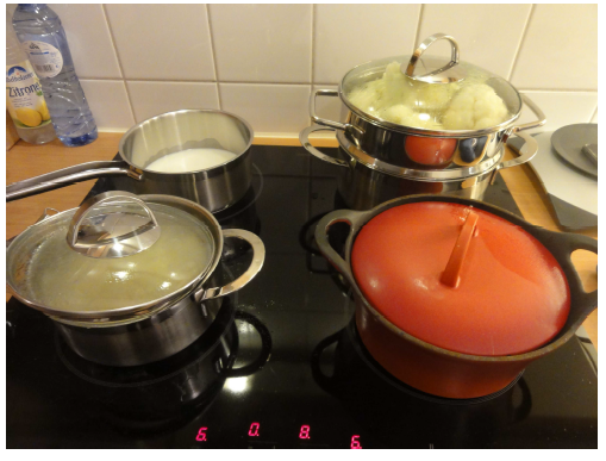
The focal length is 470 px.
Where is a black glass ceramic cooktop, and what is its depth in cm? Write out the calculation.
Pixel: (282, 361)
Edges: (6, 356), (592, 371)
Apparent size = sqrt((592 - 6)**2 + (371 - 356)**2) = 586 px
True size ~ 63.0 cm
Distance from the camera = focal length * true size / apparent size = 470 * 63.0 / 586 = 50.5 cm
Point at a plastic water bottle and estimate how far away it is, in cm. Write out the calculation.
Pixel: (55, 73)
Edges: (29, 4), (83, 144)
Apparent size = sqrt((83 - 29)**2 + (144 - 4)**2) = 150 px
True size ~ 24.3 cm
Distance from the camera = focal length * true size / apparent size = 470 * 24.3 / 150 = 76.1 cm
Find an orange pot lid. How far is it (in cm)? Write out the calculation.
Pixel: (461, 278)
Edges: (354, 244), (566, 313)
Apparent size = sqrt((566 - 354)**2 + (313 - 244)**2) = 223 px
True size ~ 21.0 cm
Distance from the camera = focal length * true size / apparent size = 470 * 21.0 / 223 = 44.3 cm
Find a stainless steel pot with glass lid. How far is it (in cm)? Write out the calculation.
Pixel: (125, 275)
Edges: (6, 278), (258, 271)
Apparent size = sqrt((258 - 6)**2 + (278 - 271)**2) = 252 px
True size ~ 26.3 cm
Distance from the camera = focal length * true size / apparent size = 470 * 26.3 / 252 = 49.1 cm
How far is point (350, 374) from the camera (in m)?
0.517
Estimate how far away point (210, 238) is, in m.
0.536
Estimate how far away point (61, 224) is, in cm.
53.3
